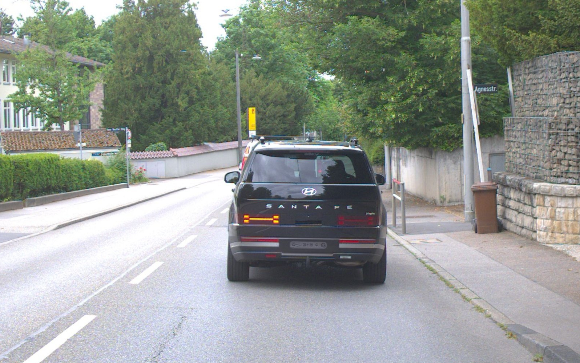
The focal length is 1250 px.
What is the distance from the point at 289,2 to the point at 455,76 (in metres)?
6.02

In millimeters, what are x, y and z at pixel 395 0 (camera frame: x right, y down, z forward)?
(2744, -4652, 32315)

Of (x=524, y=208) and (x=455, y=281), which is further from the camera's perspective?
(x=524, y=208)

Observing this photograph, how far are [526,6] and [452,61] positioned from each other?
33.3 ft

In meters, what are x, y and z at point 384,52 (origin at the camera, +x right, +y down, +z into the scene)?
(2.48, -3.36, 32.77)

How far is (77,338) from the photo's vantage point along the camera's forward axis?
33.7 ft

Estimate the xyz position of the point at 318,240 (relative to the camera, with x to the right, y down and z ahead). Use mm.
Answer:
(319, 647, 13792)

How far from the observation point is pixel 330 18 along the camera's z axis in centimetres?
3737

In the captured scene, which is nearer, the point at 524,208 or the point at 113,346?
the point at 113,346

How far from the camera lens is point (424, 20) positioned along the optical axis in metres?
32.8

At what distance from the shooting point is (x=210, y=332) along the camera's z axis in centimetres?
1088

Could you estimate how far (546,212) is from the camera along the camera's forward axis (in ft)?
64.8

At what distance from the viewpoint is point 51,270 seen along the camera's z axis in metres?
17.1

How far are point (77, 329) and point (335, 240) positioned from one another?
3826mm

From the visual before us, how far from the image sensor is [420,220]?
92.5 ft

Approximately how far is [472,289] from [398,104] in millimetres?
18277

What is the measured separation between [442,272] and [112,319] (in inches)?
252

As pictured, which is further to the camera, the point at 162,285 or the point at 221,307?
the point at 162,285

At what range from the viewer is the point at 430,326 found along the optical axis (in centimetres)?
1138

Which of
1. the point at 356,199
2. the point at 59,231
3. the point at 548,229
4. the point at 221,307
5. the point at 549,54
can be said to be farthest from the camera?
the point at 59,231

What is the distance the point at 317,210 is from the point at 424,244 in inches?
322

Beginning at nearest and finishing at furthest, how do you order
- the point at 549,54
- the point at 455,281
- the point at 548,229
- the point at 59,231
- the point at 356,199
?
the point at 356,199, the point at 455,281, the point at 548,229, the point at 549,54, the point at 59,231

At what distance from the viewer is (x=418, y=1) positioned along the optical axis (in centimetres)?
3463
